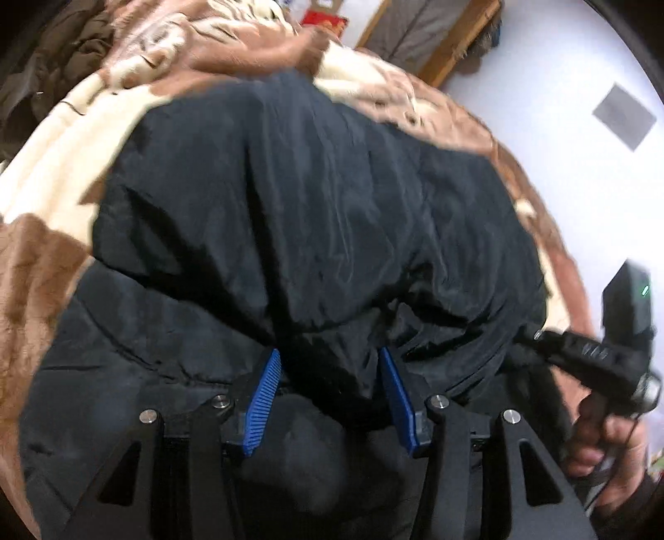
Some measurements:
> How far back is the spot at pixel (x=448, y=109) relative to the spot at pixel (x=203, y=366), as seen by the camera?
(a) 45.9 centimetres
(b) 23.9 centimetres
a
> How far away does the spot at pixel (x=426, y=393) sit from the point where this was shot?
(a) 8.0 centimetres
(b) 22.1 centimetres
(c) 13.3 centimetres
a
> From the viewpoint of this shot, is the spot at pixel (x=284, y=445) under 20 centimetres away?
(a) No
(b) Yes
b
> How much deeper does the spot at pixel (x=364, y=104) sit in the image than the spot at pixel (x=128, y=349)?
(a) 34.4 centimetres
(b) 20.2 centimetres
a
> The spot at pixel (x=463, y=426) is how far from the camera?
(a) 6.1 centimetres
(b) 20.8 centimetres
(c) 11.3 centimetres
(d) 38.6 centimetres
a
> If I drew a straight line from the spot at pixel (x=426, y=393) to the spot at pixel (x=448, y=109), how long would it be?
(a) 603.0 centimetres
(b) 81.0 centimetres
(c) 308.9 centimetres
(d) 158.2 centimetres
b
